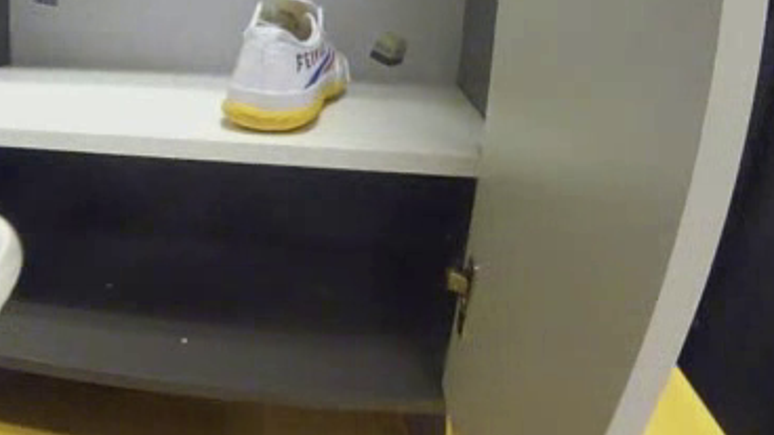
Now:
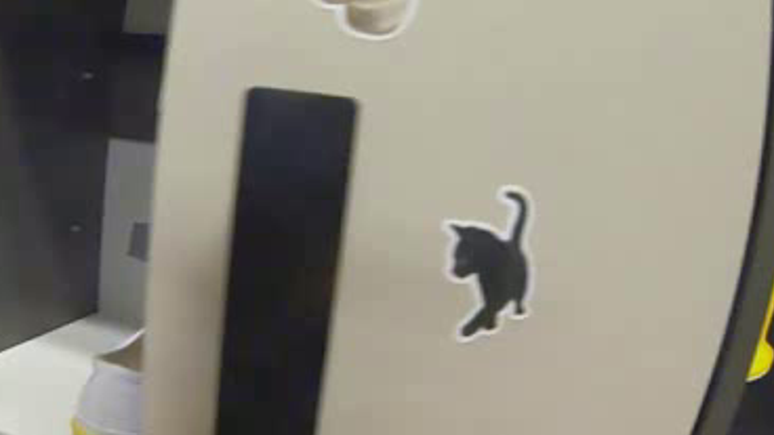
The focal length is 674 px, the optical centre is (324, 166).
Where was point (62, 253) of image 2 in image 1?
out of view
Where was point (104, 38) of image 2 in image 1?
out of view
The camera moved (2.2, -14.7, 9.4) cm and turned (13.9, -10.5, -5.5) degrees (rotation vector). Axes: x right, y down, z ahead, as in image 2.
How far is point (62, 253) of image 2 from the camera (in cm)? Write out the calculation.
Match in image 1: out of view, so can't triangulate
Estimated depth ≈ 59.0 cm
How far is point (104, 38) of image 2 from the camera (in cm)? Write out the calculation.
Match in image 1: out of view, so can't triangulate
Estimated depth ≈ 60.9 cm
